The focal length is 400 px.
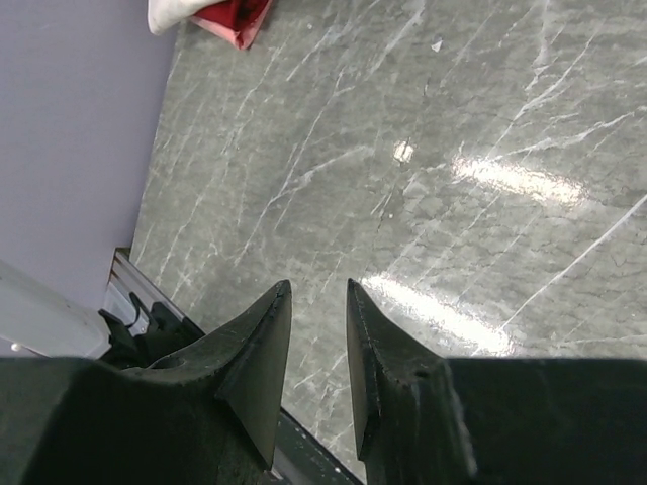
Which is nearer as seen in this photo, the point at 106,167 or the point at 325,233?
the point at 325,233

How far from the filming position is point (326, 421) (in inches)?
16.56

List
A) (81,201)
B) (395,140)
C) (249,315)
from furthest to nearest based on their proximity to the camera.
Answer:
(81,201) > (395,140) > (249,315)

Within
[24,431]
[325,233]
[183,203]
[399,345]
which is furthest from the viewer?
[183,203]

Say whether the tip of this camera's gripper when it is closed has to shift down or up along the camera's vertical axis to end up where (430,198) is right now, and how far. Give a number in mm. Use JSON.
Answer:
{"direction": "up", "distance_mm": 56}

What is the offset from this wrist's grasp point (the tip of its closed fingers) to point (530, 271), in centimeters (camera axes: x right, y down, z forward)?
(15.6, 0.5, 15.1)

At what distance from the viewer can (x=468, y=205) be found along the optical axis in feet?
1.095

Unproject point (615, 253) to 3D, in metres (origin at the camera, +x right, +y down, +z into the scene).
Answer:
(0.193, 0.009, 0.267)

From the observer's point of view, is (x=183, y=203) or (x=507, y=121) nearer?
(x=507, y=121)

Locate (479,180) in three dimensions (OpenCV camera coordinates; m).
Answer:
(0.123, -0.050, 0.328)

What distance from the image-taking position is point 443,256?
1.134 ft

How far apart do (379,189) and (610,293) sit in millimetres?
207

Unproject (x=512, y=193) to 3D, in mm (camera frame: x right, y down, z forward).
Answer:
(142, -37, 312)

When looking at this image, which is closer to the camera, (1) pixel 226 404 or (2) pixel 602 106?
(1) pixel 226 404

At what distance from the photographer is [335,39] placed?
1.440 feet

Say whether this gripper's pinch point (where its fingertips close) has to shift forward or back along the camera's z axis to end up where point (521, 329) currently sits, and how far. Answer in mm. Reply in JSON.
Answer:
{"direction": "forward", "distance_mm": 153}

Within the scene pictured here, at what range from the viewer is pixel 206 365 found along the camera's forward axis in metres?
0.073

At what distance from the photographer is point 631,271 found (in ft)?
0.855

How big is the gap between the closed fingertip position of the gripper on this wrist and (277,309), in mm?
37

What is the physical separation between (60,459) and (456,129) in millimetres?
357

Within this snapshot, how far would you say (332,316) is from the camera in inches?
16.63

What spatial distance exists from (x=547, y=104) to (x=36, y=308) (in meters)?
0.507

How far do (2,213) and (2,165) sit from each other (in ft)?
0.260

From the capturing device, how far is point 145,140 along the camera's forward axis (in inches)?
29.07

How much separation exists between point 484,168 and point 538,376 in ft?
1.053

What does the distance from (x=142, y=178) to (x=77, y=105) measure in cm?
16.2

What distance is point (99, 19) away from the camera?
623 millimetres
